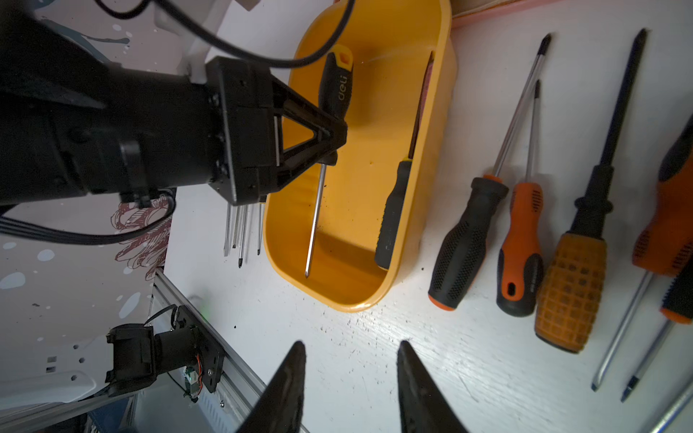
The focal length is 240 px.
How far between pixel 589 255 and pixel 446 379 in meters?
0.13

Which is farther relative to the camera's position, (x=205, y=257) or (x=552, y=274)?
(x=205, y=257)

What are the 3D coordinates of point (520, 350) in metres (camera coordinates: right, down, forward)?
(0.123, 0.090, 0.171)

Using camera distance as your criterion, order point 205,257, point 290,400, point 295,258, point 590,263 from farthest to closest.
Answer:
1. point 205,257
2. point 295,258
3. point 590,263
4. point 290,400

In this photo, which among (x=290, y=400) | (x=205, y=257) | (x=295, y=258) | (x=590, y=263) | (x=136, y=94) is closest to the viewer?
(x=290, y=400)

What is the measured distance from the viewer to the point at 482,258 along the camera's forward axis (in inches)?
6.93

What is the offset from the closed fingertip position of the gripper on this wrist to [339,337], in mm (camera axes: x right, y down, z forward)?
(-9, 75, 171)

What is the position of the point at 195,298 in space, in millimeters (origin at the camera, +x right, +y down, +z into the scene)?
(-305, 158, 490)

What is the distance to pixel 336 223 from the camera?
0.28m

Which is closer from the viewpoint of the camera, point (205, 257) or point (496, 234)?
point (496, 234)

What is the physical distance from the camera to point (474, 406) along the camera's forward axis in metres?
0.18

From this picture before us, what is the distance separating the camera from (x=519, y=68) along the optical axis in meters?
0.19

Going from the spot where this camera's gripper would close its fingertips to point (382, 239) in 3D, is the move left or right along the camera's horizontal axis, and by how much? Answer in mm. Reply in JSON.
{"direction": "right", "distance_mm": 31}

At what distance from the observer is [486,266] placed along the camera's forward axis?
0.619 ft

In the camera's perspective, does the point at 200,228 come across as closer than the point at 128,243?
Yes

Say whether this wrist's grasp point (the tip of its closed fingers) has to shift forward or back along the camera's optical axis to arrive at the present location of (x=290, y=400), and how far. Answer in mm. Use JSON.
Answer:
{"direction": "back", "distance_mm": 20}

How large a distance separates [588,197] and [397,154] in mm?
141

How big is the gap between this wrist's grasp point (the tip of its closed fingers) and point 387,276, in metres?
0.08

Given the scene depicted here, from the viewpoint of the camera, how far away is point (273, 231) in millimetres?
256

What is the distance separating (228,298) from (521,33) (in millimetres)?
484

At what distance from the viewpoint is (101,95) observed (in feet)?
0.30

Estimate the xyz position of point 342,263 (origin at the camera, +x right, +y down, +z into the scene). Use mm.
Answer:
(-5, 49, 259)

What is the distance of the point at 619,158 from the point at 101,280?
34.32 inches

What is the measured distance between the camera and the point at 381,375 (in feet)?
0.77

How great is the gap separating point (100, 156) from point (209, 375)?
42.7 centimetres

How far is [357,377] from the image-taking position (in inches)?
9.82

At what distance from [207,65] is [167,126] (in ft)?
0.12
